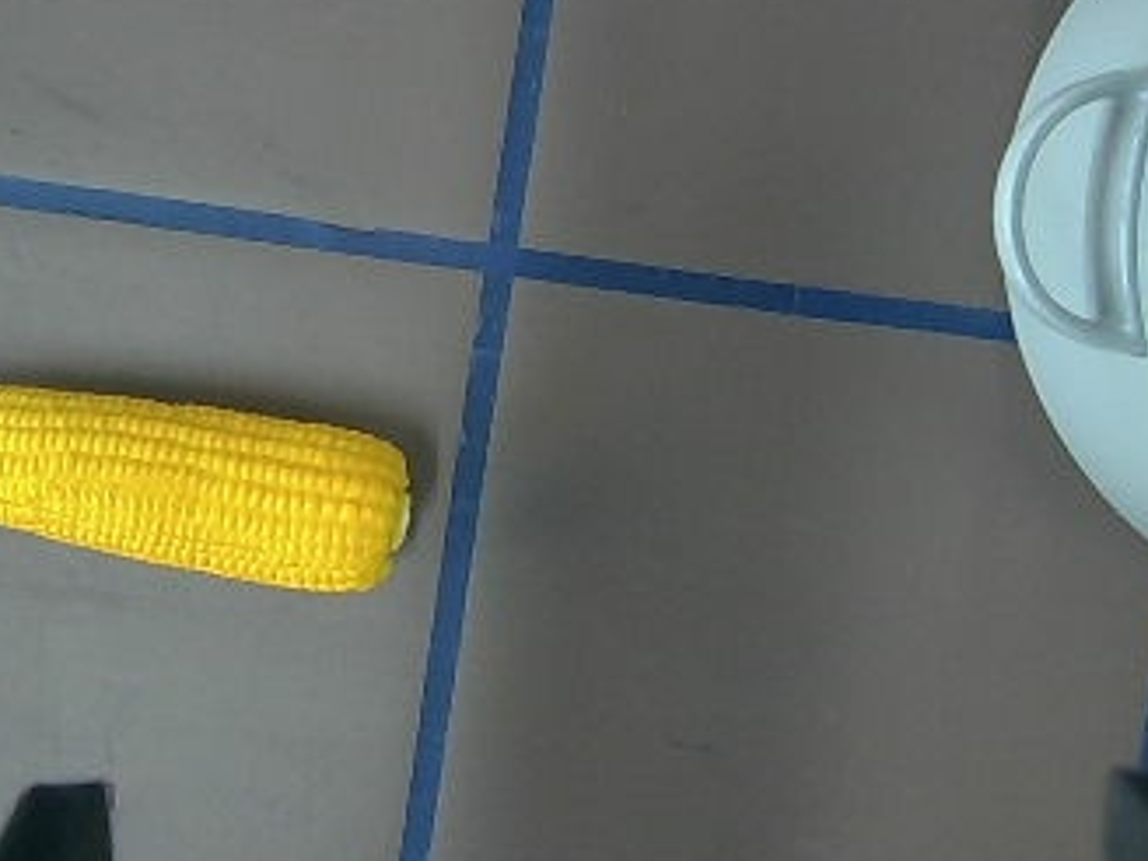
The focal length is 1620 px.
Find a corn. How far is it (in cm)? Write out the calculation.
Location: (222, 491)
Opposite edges: (104, 551), (129, 395)
Size in pixels = √((129 - 104)² + (551 - 395)²) = 158 px
Physical size ≈ 4.8 cm
Distance = focal length × physical size / size in pixels = 1620 × 4.8 / 158 = 49.2 cm
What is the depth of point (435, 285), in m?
0.53
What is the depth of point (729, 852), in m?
0.54
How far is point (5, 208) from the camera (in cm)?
53.0
